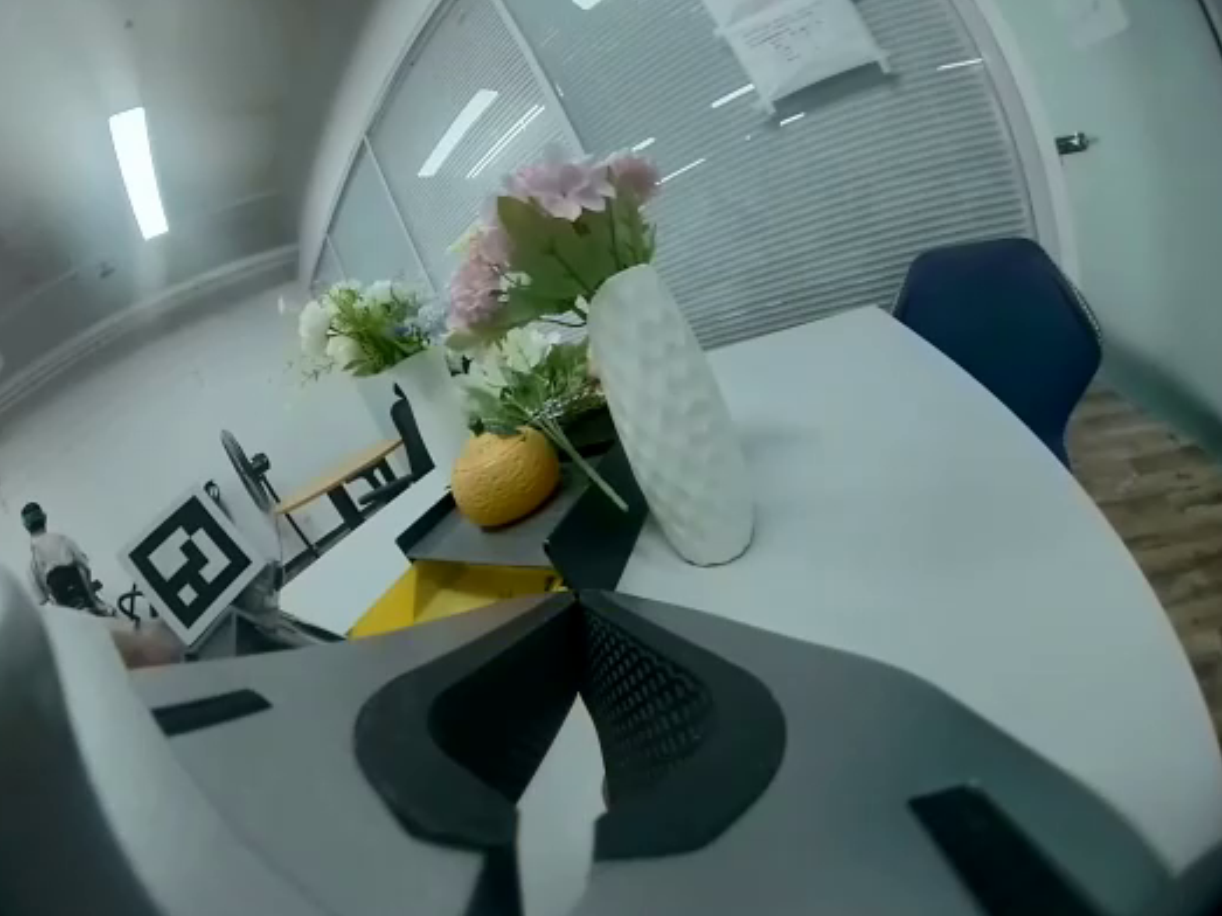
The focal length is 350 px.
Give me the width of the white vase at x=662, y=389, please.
6.5 cm

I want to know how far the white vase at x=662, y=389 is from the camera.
19.3 cm

